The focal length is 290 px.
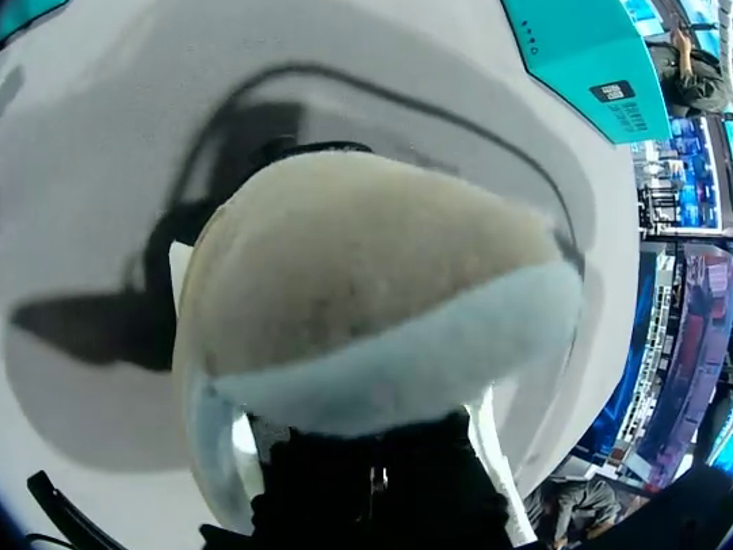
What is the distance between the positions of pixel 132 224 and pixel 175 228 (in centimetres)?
2.3

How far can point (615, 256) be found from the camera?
362 mm

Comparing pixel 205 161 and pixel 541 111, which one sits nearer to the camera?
pixel 205 161

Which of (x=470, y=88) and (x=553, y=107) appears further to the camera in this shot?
(x=553, y=107)

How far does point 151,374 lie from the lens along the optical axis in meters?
0.102

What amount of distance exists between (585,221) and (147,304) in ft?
1.369

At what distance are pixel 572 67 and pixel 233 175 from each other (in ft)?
1.031

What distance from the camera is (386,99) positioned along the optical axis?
14.3cm

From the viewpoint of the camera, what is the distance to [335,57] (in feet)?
0.413

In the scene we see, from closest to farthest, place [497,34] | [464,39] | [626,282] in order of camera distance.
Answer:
[464,39] < [497,34] < [626,282]

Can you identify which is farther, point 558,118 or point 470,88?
point 558,118

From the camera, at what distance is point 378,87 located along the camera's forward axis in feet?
0.458

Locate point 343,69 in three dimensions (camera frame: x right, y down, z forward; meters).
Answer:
(-0.014, -0.113, 0.129)

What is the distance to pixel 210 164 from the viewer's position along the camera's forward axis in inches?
4.25

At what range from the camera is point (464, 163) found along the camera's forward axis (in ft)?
0.566

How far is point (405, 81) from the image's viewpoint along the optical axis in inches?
5.79

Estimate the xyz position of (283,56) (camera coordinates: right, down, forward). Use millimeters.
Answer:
(-45, -113, 114)

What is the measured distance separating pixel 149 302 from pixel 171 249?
1.04 inches

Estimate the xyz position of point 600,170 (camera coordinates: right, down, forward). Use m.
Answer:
(0.359, -0.157, 0.310)

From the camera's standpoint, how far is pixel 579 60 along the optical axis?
0.517ft

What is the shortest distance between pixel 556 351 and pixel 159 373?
346 millimetres

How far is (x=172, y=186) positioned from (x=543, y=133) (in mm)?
306

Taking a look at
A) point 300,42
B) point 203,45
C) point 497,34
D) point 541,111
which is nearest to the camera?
point 203,45
